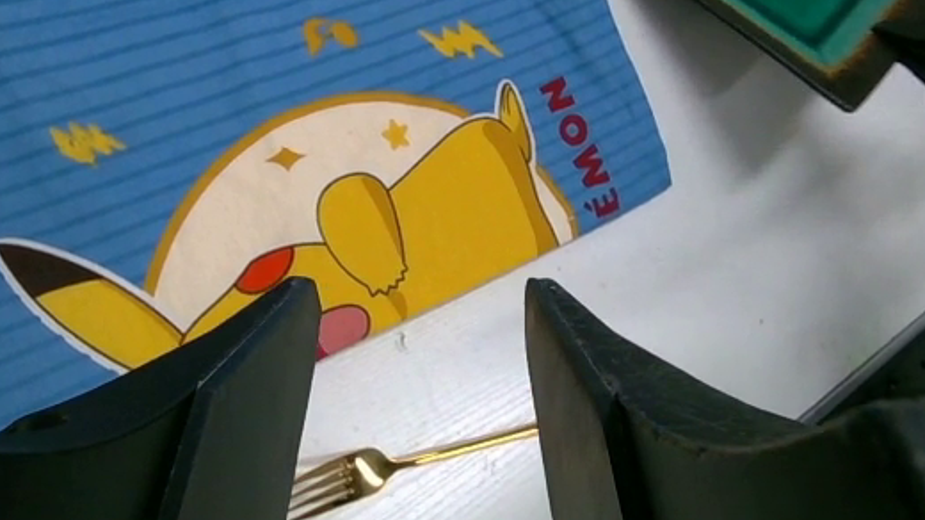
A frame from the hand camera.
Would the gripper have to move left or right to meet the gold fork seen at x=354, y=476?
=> For the gold fork seen at x=354, y=476, it's left.
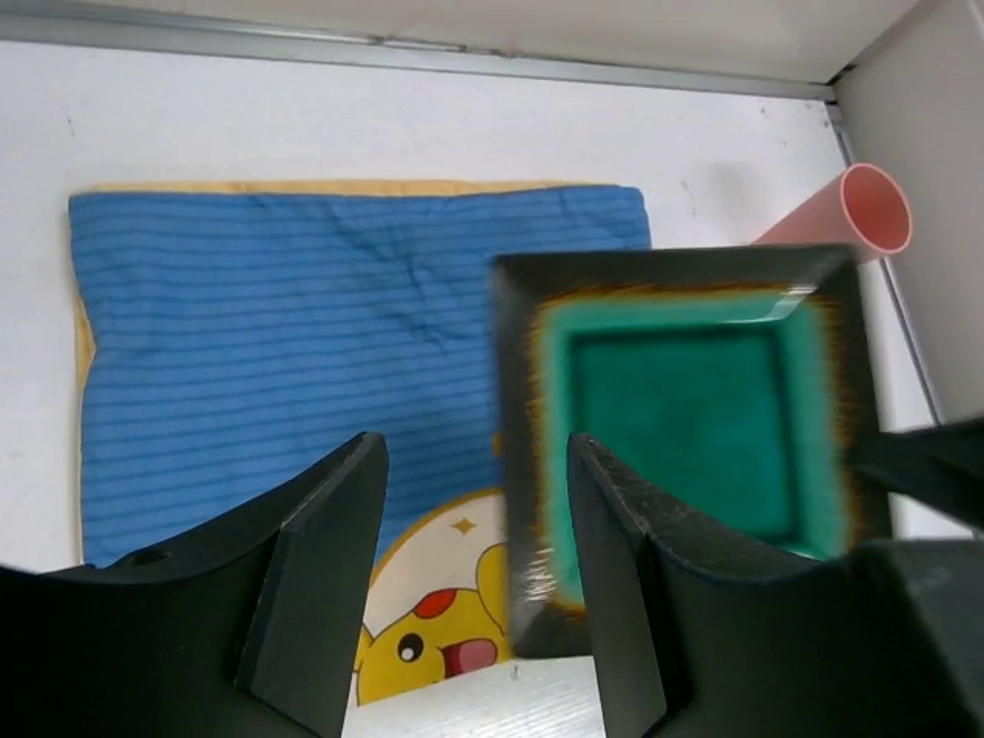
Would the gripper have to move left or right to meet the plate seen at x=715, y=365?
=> For the plate seen at x=715, y=365, it's right.
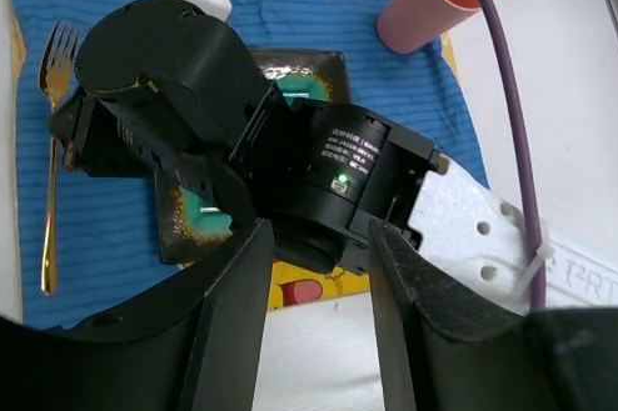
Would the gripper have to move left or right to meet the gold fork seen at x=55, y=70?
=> For the gold fork seen at x=55, y=70, it's left.
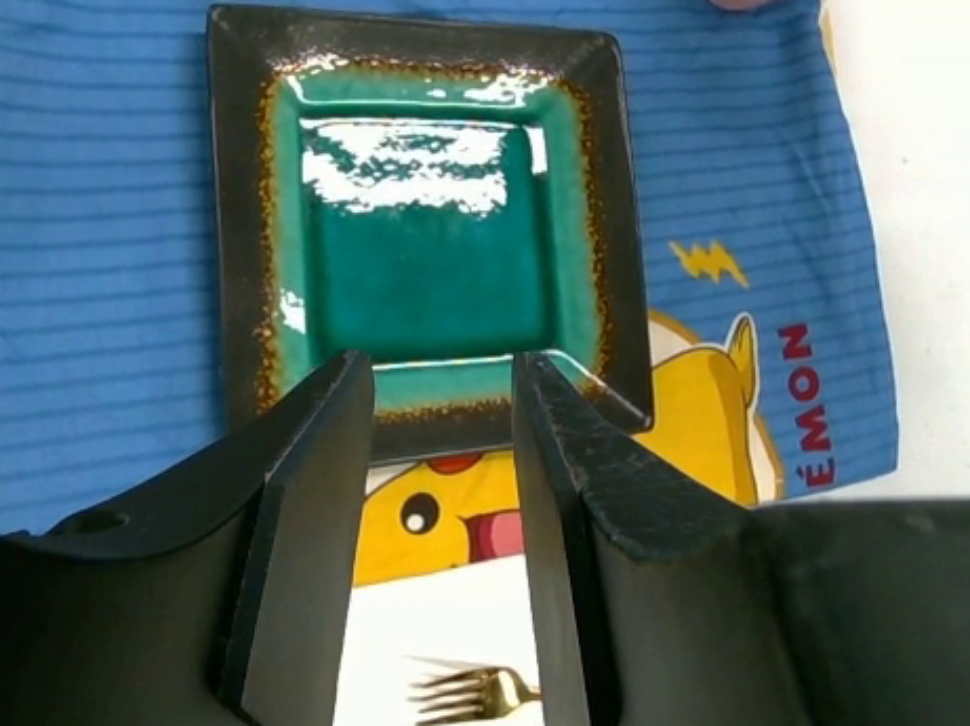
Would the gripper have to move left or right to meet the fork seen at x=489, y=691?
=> For the fork seen at x=489, y=691, it's right.
